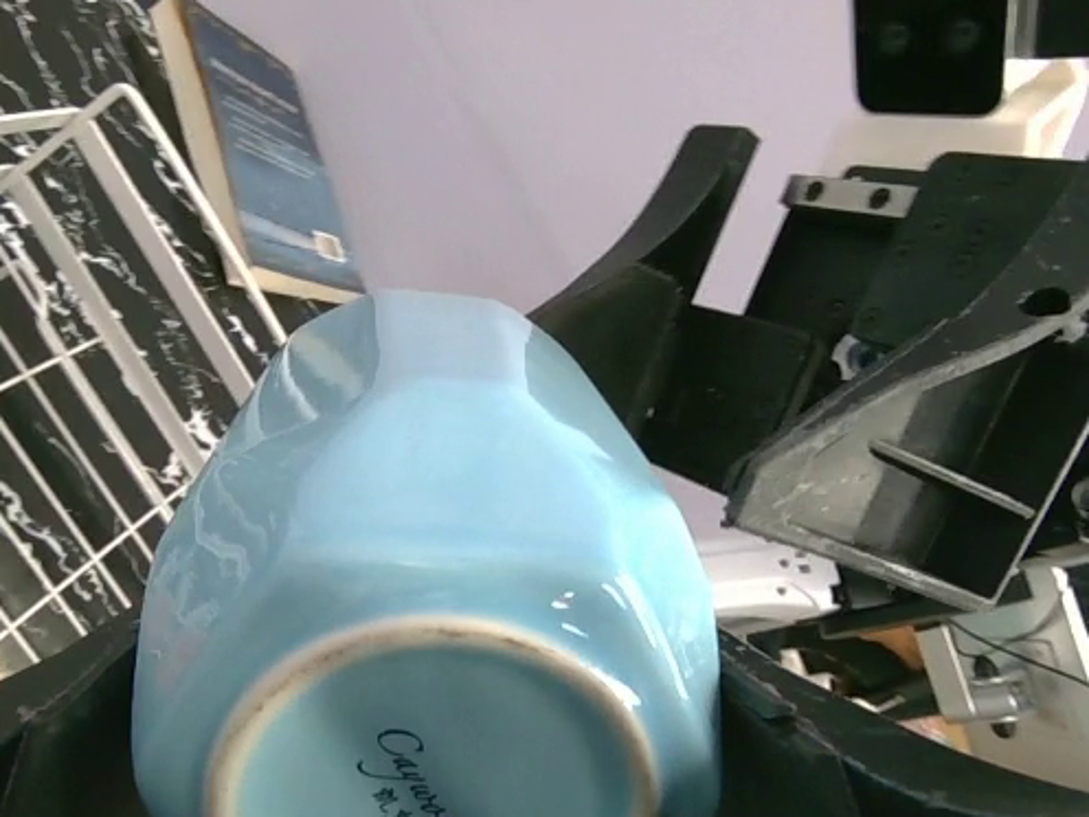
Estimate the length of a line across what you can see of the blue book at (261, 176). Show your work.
Real size ~ 21.7 cm
Endpoints: (205, 10), (303, 297)
Size in pixels = sqrt((303 - 205)**2 + (297 - 10)**2) = 303 px
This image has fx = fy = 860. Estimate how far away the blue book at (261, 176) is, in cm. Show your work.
Distance from the camera = focal length * real size / size in pixels = 860 * 21.7 / 303 = 61.6 cm
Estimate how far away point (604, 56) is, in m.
0.64
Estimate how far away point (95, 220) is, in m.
0.50
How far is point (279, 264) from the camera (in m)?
0.61
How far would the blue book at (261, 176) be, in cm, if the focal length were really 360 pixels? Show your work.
Distance from the camera = focal length * real size / size in pixels = 360 * 21.7 / 303 = 25.8 cm
